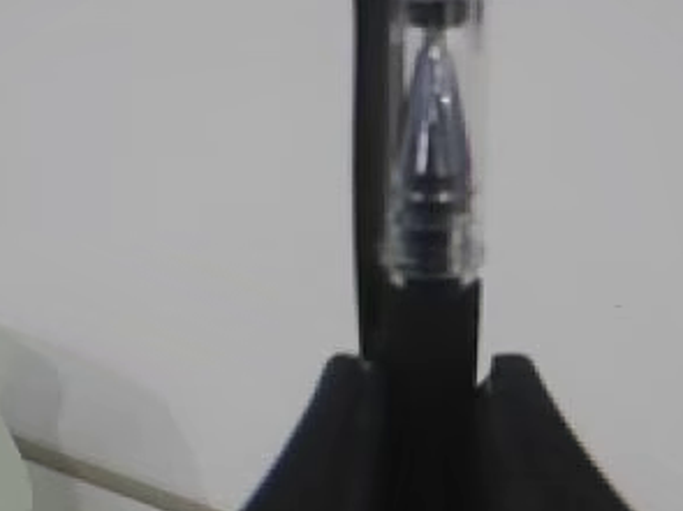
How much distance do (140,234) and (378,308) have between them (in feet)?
1.315

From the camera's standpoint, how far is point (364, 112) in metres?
0.111

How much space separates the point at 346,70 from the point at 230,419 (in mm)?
250

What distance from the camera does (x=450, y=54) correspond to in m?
0.106

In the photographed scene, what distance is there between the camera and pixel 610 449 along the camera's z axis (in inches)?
15.35

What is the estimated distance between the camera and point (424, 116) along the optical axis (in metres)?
0.107

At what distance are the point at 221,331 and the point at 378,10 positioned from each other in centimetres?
35.2

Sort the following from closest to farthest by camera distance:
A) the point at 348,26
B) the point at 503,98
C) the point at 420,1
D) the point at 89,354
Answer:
the point at 420,1 < the point at 89,354 < the point at 503,98 < the point at 348,26

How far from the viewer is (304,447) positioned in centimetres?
9.8

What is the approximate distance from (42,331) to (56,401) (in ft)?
0.134

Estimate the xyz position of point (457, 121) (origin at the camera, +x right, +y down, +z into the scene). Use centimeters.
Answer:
(1.1, -1.3, 10.8)

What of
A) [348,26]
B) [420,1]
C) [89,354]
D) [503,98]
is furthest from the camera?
[348,26]

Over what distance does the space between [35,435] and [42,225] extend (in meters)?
0.126

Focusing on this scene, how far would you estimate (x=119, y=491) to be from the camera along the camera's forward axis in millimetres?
394

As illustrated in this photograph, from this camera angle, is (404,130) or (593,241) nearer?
(404,130)

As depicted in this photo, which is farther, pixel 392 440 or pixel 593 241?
pixel 593 241

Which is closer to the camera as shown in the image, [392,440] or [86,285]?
[392,440]

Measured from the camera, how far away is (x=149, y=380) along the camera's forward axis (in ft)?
1.422

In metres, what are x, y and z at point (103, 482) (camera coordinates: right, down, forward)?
(-0.079, 0.075, 0.398)

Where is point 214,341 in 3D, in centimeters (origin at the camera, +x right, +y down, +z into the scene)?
(-4.8, 3.2, 44.8)

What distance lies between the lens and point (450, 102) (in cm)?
10.7

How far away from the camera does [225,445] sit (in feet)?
1.333
